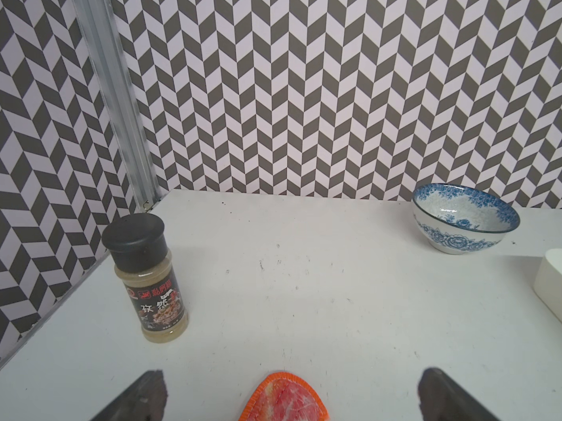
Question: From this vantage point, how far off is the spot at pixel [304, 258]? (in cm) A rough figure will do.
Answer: 35

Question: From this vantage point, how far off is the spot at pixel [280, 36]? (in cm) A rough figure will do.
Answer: 38

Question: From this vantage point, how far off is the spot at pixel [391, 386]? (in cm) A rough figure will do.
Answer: 22

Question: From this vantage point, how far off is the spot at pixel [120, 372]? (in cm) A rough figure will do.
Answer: 23

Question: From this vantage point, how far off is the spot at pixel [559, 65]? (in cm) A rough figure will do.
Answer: 39

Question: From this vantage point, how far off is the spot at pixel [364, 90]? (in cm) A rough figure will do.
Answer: 41

